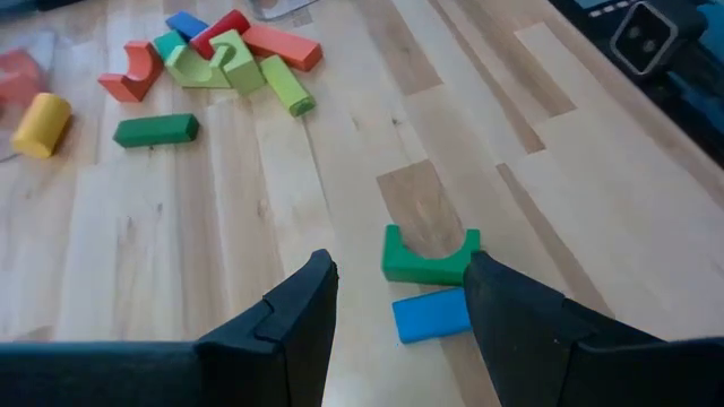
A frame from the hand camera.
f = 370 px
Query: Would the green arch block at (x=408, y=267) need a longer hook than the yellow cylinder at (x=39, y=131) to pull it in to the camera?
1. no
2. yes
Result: 1
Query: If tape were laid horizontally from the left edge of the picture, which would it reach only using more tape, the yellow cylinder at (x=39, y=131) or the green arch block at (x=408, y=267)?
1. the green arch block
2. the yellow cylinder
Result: 1
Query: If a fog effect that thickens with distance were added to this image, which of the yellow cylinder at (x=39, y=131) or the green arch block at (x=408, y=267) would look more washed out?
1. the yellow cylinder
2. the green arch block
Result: 1
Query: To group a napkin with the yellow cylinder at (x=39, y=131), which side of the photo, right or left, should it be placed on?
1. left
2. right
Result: 1
